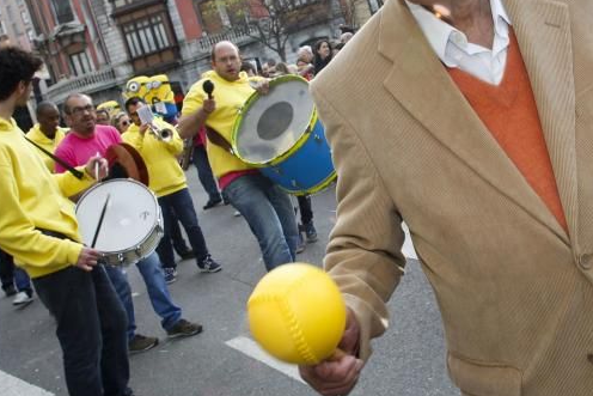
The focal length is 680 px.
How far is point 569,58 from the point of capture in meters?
1.47

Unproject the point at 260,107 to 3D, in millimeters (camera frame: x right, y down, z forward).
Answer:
(-289, -750, 5571)

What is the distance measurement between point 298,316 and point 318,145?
399 centimetres

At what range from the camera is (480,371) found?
1.62 m

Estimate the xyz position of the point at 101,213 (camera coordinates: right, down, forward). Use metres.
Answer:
(-1.39, 0.10, 5.08)

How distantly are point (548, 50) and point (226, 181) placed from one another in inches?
166

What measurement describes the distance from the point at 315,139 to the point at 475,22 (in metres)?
3.63

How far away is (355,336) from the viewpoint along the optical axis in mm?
1521

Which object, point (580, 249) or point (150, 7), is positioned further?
point (150, 7)

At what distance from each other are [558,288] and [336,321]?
49cm

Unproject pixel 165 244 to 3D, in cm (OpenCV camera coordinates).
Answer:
(-152, 54, 823)

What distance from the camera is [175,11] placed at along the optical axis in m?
42.7

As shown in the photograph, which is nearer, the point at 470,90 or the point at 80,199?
the point at 470,90

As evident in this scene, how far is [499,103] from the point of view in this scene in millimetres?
1531

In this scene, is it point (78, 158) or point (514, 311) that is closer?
point (514, 311)

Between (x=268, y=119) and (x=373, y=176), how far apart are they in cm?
399

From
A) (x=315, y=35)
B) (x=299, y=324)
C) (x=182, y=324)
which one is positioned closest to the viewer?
(x=299, y=324)

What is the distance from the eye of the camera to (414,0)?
5.36 feet

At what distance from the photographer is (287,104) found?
18.4 feet

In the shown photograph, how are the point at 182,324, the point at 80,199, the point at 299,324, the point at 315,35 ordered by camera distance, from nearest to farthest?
1. the point at 299,324
2. the point at 80,199
3. the point at 182,324
4. the point at 315,35

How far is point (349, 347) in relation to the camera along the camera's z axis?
4.93ft

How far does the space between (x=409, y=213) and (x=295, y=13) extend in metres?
39.0

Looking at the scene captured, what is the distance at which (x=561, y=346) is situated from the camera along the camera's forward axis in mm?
1468
